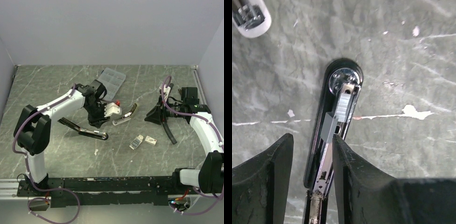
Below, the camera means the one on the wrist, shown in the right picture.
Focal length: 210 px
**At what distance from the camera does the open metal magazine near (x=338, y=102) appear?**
18.1 cm.

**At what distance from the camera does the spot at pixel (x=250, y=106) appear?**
19.7 cm.

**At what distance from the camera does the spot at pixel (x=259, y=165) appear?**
8.3 cm.

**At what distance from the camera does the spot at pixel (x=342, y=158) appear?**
9.7 cm.

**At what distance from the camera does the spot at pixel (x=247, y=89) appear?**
19.0 cm.

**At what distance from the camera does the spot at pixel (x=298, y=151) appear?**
22.7 cm.

